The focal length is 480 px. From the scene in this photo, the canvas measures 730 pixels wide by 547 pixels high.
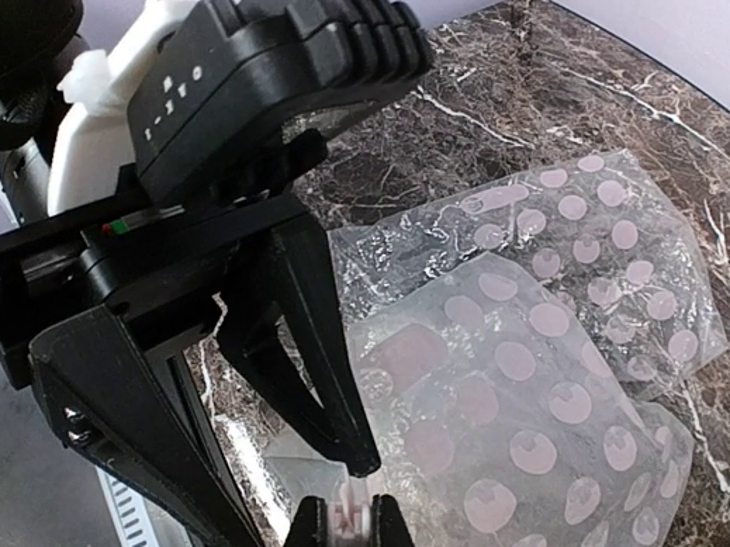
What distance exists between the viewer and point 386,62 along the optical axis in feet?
0.238

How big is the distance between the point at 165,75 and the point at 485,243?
1.212 feet

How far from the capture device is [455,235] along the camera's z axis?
1.402 feet

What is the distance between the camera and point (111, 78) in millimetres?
77

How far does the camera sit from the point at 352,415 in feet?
0.444

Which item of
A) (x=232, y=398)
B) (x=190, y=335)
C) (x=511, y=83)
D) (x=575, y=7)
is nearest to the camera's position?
(x=190, y=335)

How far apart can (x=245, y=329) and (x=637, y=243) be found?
368 millimetres

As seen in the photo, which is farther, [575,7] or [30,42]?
[575,7]

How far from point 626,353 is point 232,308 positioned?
13.07 inches

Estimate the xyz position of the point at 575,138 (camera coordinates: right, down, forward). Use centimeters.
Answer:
(23.9, -15.1, 49.5)

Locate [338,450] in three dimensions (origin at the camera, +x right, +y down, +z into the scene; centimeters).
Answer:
(-0.8, 5.6, 14.5)

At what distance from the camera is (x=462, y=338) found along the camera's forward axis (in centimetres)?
31.1

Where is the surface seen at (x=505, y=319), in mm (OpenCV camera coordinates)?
(93, 31, 310)

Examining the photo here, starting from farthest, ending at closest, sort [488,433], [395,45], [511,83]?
[511,83], [488,433], [395,45]

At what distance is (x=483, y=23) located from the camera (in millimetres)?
652

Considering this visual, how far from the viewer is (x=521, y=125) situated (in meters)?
0.520

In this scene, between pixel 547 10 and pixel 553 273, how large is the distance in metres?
0.501

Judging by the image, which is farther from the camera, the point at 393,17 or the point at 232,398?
the point at 232,398

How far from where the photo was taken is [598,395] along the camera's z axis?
278 millimetres

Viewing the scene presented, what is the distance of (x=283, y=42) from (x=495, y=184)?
1.350 feet

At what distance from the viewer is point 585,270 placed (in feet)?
1.298

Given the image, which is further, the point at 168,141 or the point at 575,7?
the point at 575,7

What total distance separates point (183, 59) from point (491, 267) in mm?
286
